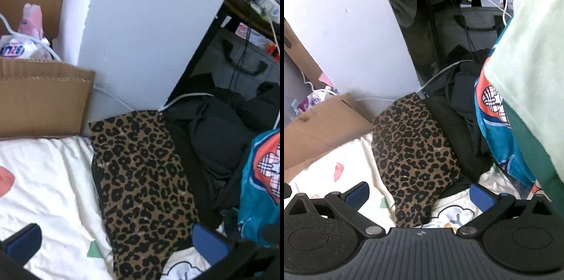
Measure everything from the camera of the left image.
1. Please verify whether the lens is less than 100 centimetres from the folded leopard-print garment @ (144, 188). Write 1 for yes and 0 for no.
1
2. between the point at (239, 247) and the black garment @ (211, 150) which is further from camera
black garment @ (211, 150)
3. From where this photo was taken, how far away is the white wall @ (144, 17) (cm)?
35.9
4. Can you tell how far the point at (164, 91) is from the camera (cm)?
51.9
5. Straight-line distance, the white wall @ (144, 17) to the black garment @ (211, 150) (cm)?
33.0
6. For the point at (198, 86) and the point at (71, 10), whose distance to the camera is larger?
point at (198, 86)
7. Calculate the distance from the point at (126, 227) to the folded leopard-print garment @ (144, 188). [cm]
8.2
